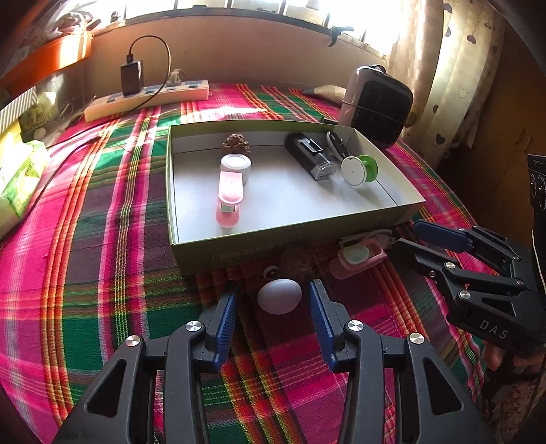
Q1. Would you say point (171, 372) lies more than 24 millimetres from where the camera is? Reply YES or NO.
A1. YES.

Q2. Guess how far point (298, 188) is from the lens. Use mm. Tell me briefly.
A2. 198 millimetres or so.

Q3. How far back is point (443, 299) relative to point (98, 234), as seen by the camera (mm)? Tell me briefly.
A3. Point (443, 299) is farther by 26 millimetres.

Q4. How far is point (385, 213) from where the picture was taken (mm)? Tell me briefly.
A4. 160 millimetres from the camera.

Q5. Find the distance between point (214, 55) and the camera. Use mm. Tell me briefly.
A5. 382 millimetres from the camera.

